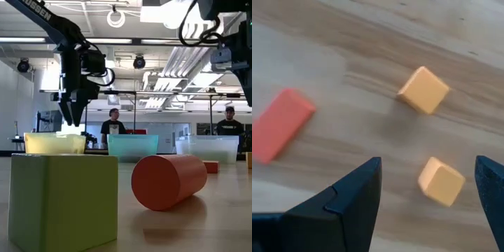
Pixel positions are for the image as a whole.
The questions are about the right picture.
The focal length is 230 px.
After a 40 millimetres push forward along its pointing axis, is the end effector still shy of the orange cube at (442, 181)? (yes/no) yes
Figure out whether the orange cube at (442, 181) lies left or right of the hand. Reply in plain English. Relative to the end effector, the orange cube at (442, 181) falls on the right.
